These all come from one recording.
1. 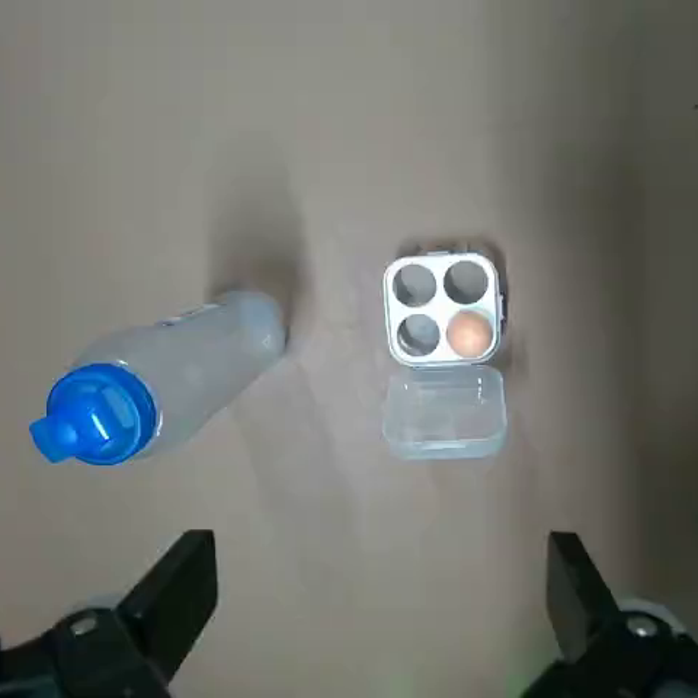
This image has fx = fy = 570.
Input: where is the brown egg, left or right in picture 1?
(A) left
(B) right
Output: (B)
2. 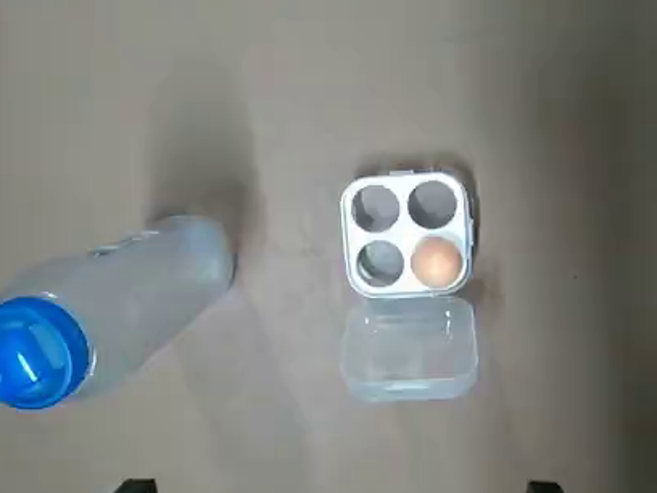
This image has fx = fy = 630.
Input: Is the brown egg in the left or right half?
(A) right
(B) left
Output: (A)
